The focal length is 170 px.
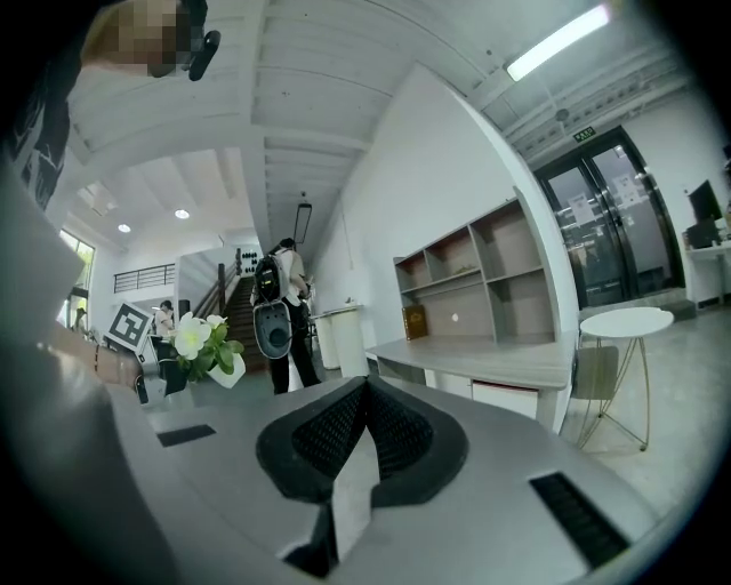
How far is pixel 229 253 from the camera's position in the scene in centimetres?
457.7

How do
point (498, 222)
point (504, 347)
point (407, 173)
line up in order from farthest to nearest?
point (407, 173) > point (498, 222) > point (504, 347)

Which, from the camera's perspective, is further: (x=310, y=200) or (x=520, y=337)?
(x=310, y=200)

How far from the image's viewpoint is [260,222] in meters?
2.57

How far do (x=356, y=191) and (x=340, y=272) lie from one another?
4.182 feet

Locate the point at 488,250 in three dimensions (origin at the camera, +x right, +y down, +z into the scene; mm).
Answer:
(594, -201, 725)

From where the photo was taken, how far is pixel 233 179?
2396mm

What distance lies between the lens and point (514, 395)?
1.096ft

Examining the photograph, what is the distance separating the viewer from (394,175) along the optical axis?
4.340 feet

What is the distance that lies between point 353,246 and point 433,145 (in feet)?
4.98

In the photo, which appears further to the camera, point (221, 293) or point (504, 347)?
point (221, 293)

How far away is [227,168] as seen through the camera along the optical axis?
2085mm

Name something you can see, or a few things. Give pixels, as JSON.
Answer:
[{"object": "flowers", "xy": [201, 341]}]

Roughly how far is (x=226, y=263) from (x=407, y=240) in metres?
5.52

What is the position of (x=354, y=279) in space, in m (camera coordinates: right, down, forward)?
(-0.153, -0.171, 2.310)

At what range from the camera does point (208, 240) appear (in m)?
3.68

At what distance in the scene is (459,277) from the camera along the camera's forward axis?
0.81 meters

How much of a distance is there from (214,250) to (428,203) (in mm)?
5200
